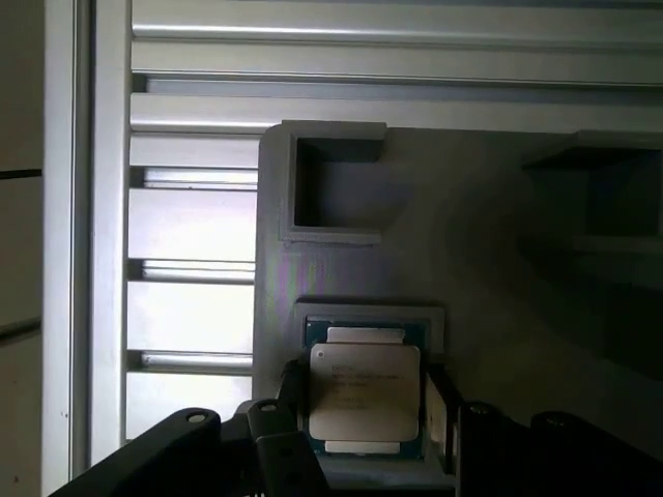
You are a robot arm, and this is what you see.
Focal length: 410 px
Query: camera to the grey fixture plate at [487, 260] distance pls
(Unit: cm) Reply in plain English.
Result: Roughly 16.7 centimetres.
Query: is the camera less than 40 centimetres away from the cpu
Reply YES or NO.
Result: YES
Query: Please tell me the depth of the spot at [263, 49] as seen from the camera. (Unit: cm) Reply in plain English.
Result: Around 17.1 centimetres.
